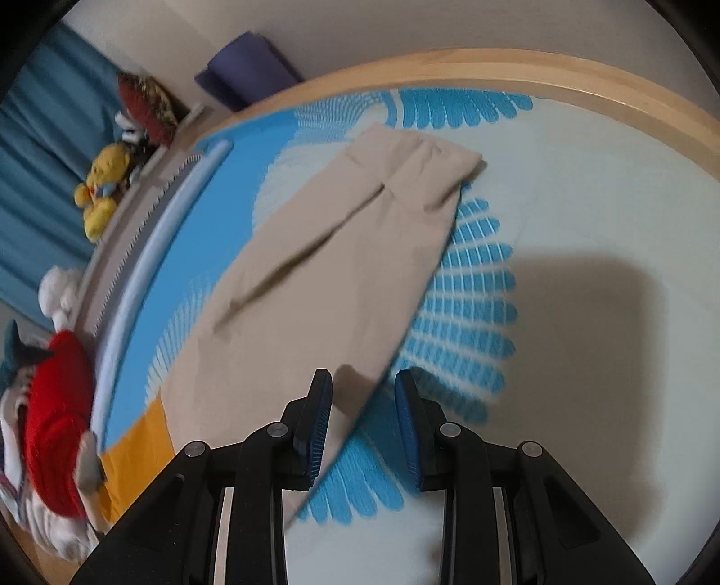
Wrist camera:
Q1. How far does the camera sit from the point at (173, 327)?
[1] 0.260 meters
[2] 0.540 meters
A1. 1

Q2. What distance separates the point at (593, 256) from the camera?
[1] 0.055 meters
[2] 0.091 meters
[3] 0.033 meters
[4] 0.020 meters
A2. 2

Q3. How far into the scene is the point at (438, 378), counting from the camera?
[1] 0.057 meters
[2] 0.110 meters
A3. 2

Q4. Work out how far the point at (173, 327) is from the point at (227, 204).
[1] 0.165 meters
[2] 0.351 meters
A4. 1

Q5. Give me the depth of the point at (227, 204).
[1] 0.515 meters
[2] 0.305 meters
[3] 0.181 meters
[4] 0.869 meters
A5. 2

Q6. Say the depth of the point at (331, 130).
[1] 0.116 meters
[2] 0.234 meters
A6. 2

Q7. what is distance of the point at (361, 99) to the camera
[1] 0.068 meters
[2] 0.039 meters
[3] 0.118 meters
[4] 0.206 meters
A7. 4

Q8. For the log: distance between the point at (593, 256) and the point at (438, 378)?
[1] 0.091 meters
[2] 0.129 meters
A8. 1

